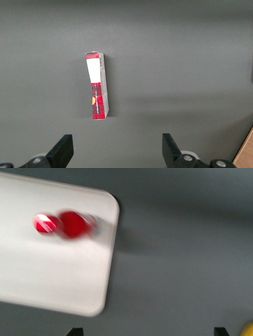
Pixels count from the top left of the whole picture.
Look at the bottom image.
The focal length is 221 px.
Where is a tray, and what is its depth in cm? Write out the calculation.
Pixel: (25, 267)
Edge pixels: (27, 305), (49, 181)
Apparent size = √((49 − 27)² + (305 − 181)²) = 126 px
True size ≈ 27.2 cm
Distance from the camera = focal length × true size ÷ apparent size = 221 × 27.2 ÷ 126 = 47.7 cm
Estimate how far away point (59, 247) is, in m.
0.47
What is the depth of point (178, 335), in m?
0.50
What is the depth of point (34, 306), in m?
0.48
